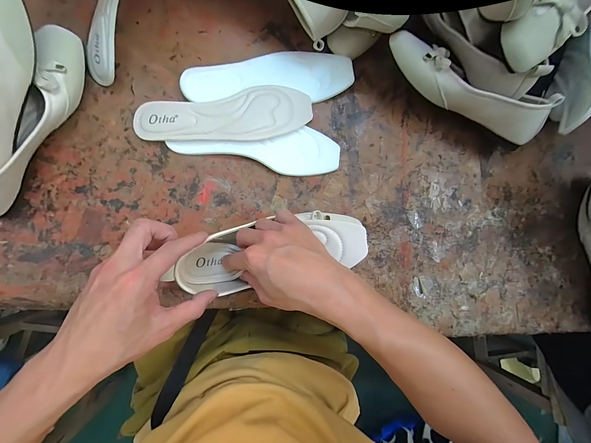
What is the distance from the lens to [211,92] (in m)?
0.36

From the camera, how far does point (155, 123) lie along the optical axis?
1.136 ft

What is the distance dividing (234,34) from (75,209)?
333 millimetres

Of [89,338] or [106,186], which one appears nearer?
[89,338]

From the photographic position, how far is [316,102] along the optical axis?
1.278 feet

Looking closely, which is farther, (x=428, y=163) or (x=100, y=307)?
(x=428, y=163)

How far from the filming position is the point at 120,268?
22.7cm

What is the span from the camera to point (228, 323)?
466 mm

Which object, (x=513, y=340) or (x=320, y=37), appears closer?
(x=320, y=37)

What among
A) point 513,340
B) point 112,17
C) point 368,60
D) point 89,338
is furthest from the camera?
point 513,340

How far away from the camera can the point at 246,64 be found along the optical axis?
375 mm

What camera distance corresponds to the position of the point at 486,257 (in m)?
0.40

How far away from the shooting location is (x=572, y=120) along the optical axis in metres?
0.34

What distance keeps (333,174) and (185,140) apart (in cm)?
21.6

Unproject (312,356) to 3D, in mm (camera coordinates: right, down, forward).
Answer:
(30, 229, 435)

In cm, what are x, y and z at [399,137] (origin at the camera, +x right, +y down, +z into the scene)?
(16.1, -12.9, 39.5)

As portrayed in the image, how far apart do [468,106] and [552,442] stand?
172.3 cm

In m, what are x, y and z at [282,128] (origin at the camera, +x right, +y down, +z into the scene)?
(-0.019, -0.133, 0.368)

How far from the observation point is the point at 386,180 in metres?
0.39

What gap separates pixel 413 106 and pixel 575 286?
1.307 ft

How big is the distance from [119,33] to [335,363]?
0.61m

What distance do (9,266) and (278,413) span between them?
0.39 m

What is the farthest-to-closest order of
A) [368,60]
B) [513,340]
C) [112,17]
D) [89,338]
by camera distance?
1. [513,340]
2. [368,60]
3. [112,17]
4. [89,338]
